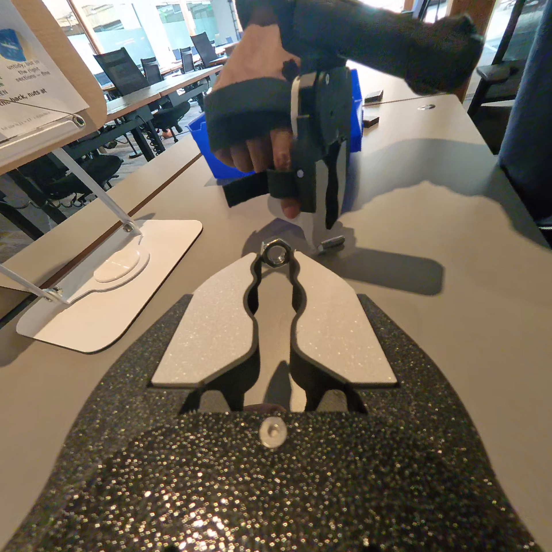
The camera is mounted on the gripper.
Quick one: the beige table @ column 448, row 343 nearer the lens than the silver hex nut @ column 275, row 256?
no
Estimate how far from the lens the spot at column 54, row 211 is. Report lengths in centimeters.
Estimated at 160.8 centimeters.
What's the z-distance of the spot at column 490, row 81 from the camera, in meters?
I'd estimate 0.948 meters.
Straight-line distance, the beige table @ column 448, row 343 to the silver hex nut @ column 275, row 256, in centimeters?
Just about 15.3 centimeters.
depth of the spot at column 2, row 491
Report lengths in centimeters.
Depth: 16.8 centimeters.
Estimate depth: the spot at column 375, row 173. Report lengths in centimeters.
The depth is 36.7 centimeters.
